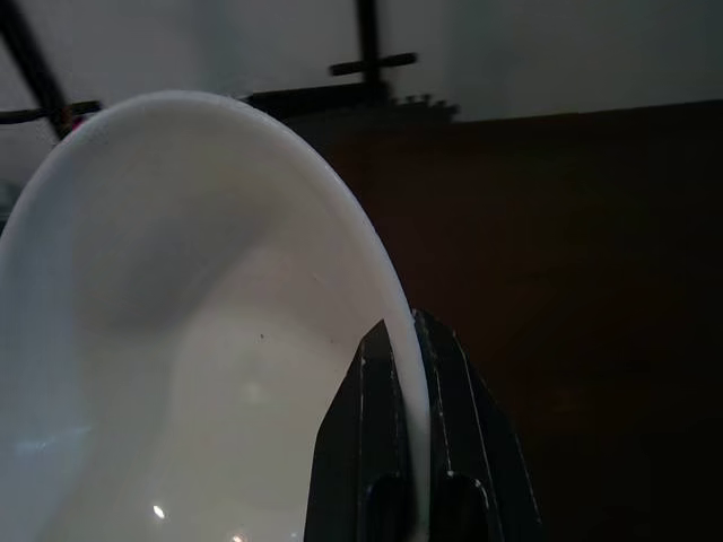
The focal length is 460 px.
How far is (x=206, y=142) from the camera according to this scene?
105 millimetres

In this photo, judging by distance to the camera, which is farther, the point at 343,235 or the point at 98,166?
the point at 98,166

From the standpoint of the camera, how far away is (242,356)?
13.0 centimetres

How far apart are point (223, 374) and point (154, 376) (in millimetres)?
24

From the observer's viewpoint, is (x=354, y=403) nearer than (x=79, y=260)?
Yes

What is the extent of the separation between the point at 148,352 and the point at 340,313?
0.069 meters

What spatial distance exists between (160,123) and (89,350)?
78 millimetres

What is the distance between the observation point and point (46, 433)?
13.4 centimetres

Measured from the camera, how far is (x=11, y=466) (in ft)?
0.422

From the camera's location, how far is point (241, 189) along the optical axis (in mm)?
112

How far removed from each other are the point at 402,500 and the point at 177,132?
0.089 m

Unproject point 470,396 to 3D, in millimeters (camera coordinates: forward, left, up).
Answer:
(74, -16, -21)

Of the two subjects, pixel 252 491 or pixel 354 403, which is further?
pixel 252 491

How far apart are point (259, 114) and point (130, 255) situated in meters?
0.069

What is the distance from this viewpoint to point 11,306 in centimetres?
12.9

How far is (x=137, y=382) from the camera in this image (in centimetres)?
13.9

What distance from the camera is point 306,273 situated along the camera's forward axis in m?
0.114

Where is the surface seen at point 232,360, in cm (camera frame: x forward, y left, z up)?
(13.2, 3.9, -2.6)

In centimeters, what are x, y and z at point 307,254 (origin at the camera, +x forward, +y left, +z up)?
(11.1, 1.4, 0.3)

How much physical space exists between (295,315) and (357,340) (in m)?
0.024

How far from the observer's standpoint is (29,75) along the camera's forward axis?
40.07 inches
